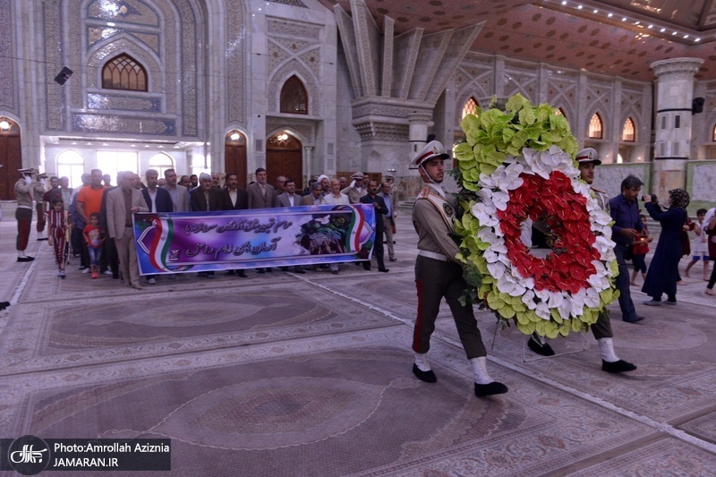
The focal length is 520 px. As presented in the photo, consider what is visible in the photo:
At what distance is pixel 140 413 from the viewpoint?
117 inches

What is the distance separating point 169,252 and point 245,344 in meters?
3.32

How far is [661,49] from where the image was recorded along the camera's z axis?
78.5ft

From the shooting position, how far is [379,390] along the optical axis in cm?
338

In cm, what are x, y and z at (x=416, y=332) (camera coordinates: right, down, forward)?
(40, 64, 358)

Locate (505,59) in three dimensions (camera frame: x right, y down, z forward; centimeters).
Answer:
(650, -790, 2311)

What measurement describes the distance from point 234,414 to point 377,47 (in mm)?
17681

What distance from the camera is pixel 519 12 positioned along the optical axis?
62.9ft

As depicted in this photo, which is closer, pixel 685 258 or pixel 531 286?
pixel 531 286

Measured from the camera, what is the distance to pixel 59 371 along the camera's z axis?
12.0 ft

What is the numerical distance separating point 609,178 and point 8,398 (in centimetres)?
1521

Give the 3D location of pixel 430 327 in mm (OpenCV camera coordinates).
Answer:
(486, 603, 3529)

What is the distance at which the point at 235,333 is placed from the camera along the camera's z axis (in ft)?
15.3

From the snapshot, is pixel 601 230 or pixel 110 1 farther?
pixel 110 1

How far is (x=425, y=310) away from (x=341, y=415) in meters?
0.91

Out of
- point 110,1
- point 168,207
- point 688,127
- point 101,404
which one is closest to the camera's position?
point 101,404

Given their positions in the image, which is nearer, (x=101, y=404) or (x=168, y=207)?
(x=101, y=404)

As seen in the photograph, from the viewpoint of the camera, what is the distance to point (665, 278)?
230 inches

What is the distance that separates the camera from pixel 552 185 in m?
3.55

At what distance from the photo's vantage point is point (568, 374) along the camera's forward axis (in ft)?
12.2

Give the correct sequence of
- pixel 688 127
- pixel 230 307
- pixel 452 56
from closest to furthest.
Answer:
1. pixel 230 307
2. pixel 688 127
3. pixel 452 56

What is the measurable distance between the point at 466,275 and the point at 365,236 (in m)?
5.11

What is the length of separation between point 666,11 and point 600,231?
22.1 meters
